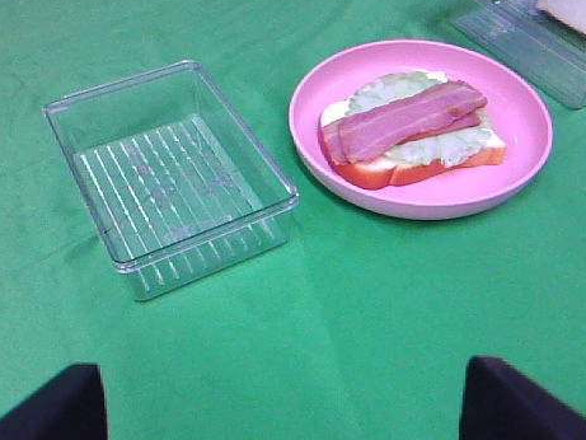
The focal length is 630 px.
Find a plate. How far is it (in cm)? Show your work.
Position in the image: (454, 193)
Endpoints: (290, 129), (552, 129)
Span in the image = 552 - 290 = 262 px
Real span ≈ 20.8 cm
Distance = focal length · real span / span in the image = 630 · 20.8 / 262 = 50.0 cm
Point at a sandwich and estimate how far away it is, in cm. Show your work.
Position in the image: (408, 127)
Endpoints: (322, 146), (485, 109)
Span in the image = √((485 - 322)² + (146 - 109)²) = 167 px
Real span ≈ 14.1 cm
Distance = focal length · real span / span in the image = 630 · 14.1 / 167 = 53.2 cm
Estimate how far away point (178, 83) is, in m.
0.541
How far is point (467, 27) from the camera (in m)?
0.637
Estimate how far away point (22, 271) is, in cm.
45.3
